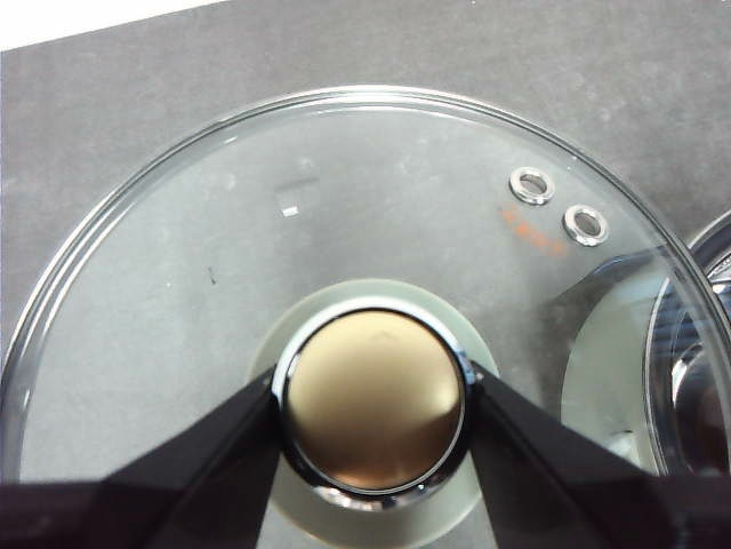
pixel (98, 288) distance from lens (inches) = 16.7
closest to lens, pixel (56, 121) or pixel (199, 149) = pixel (199, 149)
depth of pixel (673, 214) (inches) = 16.7
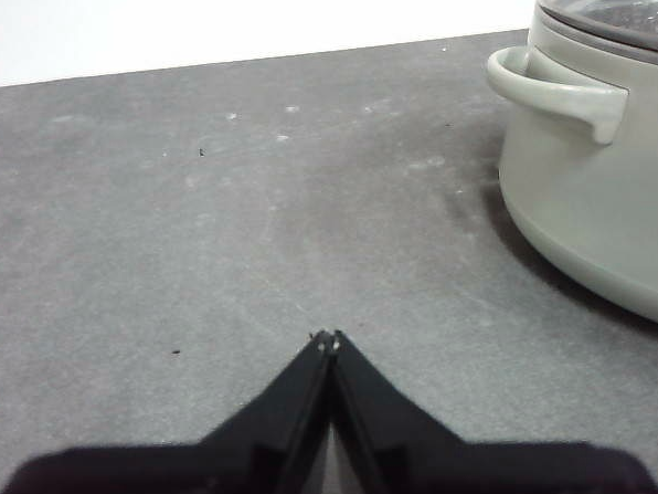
pixel (587, 31) distance from lens (inches) = 8.7
closest to lens, pixel (605, 50) or pixel (283, 419) = pixel (283, 419)
depth of pixel (613, 292) (inches) = 9.8
